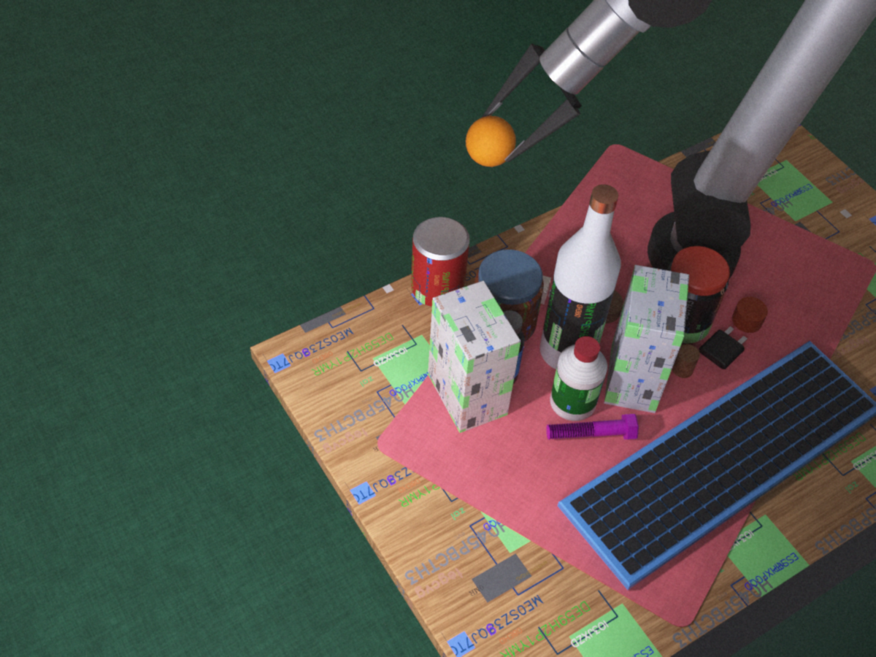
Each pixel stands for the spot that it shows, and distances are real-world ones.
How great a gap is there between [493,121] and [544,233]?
0.255 metres

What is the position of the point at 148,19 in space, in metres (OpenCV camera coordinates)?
(-0.747, -0.798, 2.872)

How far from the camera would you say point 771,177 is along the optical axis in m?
1.694

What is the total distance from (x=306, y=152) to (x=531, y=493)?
4.799 feet

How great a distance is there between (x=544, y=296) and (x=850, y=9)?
1.731ft

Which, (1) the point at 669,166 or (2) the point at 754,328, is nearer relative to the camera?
(2) the point at 754,328

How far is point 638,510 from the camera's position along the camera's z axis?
4.362 ft

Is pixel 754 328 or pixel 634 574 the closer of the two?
pixel 634 574

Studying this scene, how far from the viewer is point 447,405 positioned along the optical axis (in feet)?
4.634

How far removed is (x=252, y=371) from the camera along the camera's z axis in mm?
2244

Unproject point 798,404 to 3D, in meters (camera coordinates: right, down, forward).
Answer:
(0.464, 0.097, 1.431)

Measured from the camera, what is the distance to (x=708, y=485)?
1352mm

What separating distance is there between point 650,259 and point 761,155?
251 mm

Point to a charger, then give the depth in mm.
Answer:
(723, 348), 1479 mm

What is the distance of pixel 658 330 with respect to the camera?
129.5 cm

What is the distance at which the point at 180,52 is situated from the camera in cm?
280.1

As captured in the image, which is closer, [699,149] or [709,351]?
[709,351]

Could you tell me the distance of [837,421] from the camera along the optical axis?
1.415 meters

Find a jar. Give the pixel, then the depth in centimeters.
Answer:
(701,288), 140.3 centimeters
